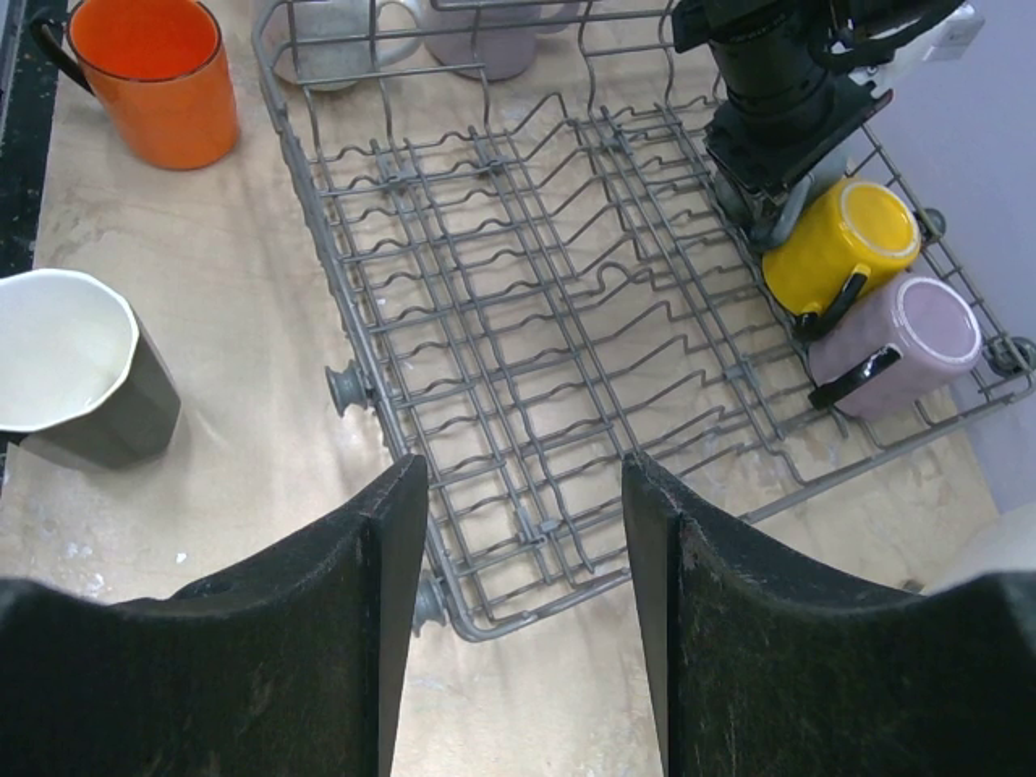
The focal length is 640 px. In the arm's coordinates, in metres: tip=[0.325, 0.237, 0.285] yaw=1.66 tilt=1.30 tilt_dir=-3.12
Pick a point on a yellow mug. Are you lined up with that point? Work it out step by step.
Yellow mug: at (853, 238)
Going straight down, the gripper lands at: (450, 570)
Gap right in the image ≈ 0.282 m
Gap up in the image ≈ 0.241 m
Image right, in the arm's axes = (cos(yaw), sin(yaw)) = (cos(1.66), sin(1.66)) = (-0.089, 0.996)
Image up, in the arm's axes = (-sin(yaw), cos(yaw)) = (-0.996, -0.089)
Move = gap right × image right + gap up × image up = 0.282 × (-0.089, 0.996) + 0.241 × (-0.996, -0.089) = (-0.265, 0.259) m
New position = tip + move = (0.325, 0.237) + (-0.265, 0.259) = (0.060, 0.496) m
Distance to move = √((-0.265)² + 0.259²) = 0.371 m
Lined up (within 0.02 m)? 0.371 ≥ 0.02, so no
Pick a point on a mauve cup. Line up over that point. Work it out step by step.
Mauve cup: at (908, 340)
Going straight down, the gripper lands at: (450, 570)
Gap right in the image ≈ 0.305 m
Gap up in the image ≈ 0.159 m
Image right, in the arm's axes = (cos(yaw), sin(yaw)) = (cos(1.66), sin(1.66)) = (-0.089, 0.996)
Image up, in the arm's axes = (-sin(yaw), cos(yaw)) = (-0.996, -0.089)
Move = gap right × image right + gap up × image up = 0.305 × (-0.089, 0.996) + 0.159 × (-0.996, -0.089) = (-0.186, 0.290) m
New position = tip + move = (0.325, 0.237) + (-0.186, 0.290) = (0.139, 0.527) m
Distance to move = √((-0.186)² + 0.290²) = 0.345 m
Lined up before the move (within 0.02 m)? 0.345 ≥ 0.02, so no
